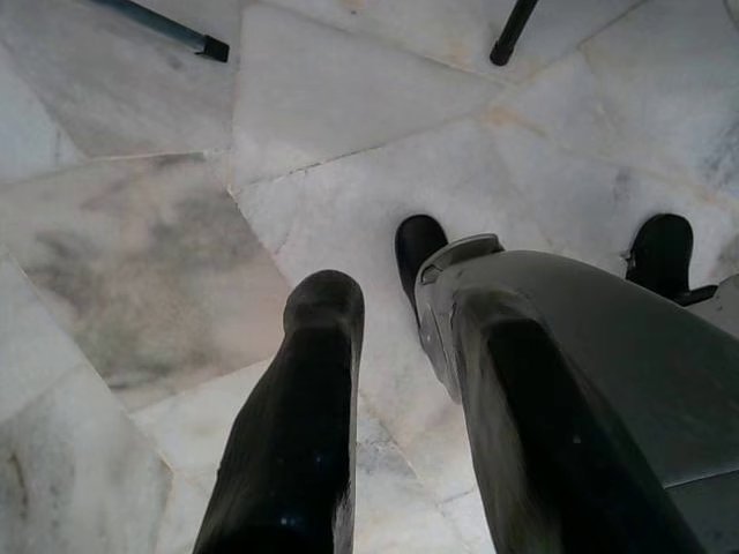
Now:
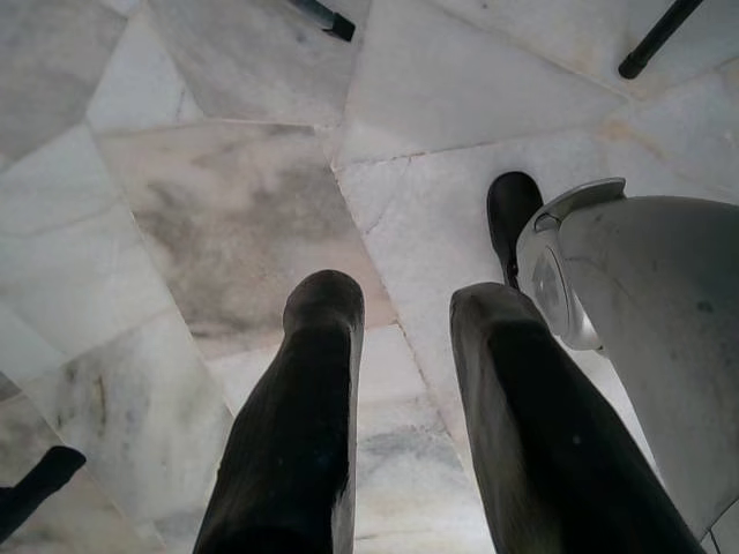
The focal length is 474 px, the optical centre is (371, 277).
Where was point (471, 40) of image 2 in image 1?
[346, 47]
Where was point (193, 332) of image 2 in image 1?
[111, 386]
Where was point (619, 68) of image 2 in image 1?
[490, 57]
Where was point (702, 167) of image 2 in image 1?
[584, 140]
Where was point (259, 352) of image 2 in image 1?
[185, 394]
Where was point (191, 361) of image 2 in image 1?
[114, 417]
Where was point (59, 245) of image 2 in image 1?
out of view
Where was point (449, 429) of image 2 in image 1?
[395, 438]
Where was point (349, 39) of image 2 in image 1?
[225, 60]
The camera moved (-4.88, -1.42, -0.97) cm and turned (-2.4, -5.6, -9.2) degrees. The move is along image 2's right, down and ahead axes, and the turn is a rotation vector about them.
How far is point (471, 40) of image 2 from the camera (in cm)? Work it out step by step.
Match in image 1: (346, 47)
Lens distortion: small
Without the rotation = (346, 47) rotated by (2.4, 5.6, 9.2) degrees = (432, 24)
Parallax in x = 432 - 471 = -39 px
Pixels from centre = 432 - 371 = 61 px
Depth = (focal length * move right - pixels from centre * move ahead) / parallax = (474 * (-4.88) - 61 * (-0.97)) / (-39) = (-2313.12 - (-59.17)) / (-39) = -2253.95 / (-39) = 57.8 cm
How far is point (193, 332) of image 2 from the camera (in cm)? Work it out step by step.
Match in image 1: (111, 386)
Lens distortion: small
Without the rotation = (111, 386) rotated by (2.4, 5.6, 9.2) degrees = (158, 324)
Parallax in x = 158 - 193 = -35 px
Pixels from centre = 158 - 371 = -213 px
Depth = (focal length * move right - pixels from centre * move ahead) / parallax = (474 * (-4.88) - (-213) * (-0.97)) / (-35) = (-2313.12 - 206.61) / (-35) = -2519.73 / (-35) = 72.0 cm
